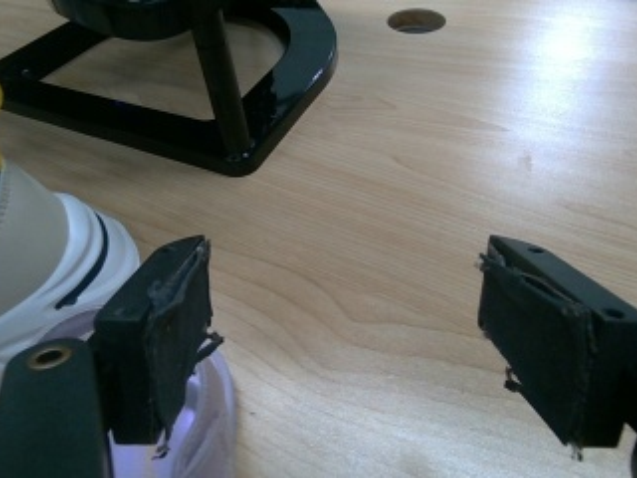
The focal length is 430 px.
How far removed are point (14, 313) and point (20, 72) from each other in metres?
0.274

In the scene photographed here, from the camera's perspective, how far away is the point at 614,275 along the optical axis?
19.6 cm

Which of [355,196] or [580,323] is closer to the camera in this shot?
[580,323]

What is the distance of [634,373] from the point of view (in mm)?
69

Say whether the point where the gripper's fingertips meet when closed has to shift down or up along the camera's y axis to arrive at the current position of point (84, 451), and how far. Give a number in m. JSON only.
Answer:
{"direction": "down", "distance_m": 0.018}

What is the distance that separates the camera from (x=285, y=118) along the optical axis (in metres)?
0.273

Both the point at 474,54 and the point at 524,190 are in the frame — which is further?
the point at 474,54

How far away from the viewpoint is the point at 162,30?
189mm

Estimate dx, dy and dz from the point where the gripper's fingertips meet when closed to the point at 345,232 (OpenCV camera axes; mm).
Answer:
(8, -10, 110)

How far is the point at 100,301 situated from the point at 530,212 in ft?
0.686

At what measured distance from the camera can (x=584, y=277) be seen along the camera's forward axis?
80 mm

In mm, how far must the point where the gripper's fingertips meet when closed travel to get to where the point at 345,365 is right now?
78

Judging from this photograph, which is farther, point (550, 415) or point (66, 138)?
point (66, 138)

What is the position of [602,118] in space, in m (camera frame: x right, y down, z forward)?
(0.175, -0.074, 0.270)

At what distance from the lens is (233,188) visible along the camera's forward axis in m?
0.248

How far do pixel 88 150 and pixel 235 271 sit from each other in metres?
0.153

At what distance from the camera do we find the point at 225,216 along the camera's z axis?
23.5cm

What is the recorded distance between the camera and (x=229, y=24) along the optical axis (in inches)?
15.26

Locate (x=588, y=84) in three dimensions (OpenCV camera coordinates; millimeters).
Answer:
(182, -104, 295)

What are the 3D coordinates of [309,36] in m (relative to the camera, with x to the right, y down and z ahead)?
(-0.007, -0.158, 0.337)

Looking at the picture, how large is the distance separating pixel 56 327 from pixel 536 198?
234mm

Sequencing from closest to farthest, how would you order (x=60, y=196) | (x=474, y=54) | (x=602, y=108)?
(x=60, y=196), (x=602, y=108), (x=474, y=54)

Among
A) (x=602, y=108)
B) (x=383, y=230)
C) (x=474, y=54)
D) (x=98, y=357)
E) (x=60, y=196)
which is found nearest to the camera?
(x=98, y=357)

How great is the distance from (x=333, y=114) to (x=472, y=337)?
0.570ft

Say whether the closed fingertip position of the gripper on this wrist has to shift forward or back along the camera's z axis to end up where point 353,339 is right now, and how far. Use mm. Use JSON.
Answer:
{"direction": "forward", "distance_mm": 71}

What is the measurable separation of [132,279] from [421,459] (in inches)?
4.82

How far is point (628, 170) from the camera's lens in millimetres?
239
